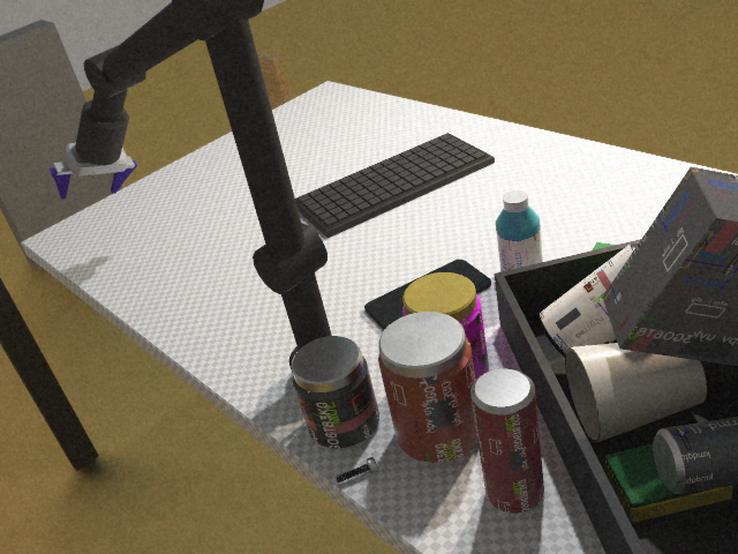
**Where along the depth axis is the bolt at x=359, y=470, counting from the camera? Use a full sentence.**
Looking through the camera, the bolt at x=359, y=470 is about 0.775 m away.

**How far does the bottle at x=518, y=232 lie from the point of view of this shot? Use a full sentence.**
The estimated depth of the bottle at x=518, y=232 from the camera is 0.941 m.

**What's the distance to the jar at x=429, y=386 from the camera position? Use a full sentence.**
The distance between the camera and the jar at x=429, y=386 comes out to 0.713 m.

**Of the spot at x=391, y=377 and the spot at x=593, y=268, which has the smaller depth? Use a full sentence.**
In the comparison between the spot at x=391, y=377 and the spot at x=593, y=268, the closer to the camera is the spot at x=391, y=377.

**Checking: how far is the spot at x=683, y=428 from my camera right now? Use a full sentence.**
In this image, the depth of the spot at x=683, y=428 is roughly 0.655 m.

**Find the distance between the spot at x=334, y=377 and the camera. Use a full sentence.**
The spot at x=334, y=377 sits 0.763 m from the camera.

